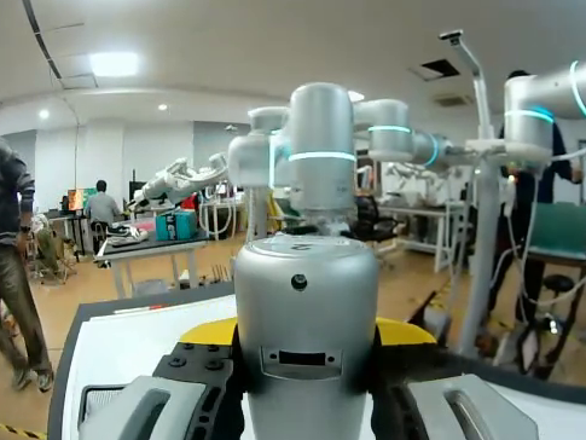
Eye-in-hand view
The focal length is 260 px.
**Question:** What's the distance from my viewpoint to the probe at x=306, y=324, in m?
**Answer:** 0.071

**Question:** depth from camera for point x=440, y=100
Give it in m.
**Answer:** 3.605

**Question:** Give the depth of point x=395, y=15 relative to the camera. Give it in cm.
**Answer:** 162.5

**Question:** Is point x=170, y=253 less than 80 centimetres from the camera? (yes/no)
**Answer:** no

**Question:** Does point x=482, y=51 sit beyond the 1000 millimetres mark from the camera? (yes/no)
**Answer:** yes

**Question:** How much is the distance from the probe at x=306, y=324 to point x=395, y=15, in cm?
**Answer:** 260.5

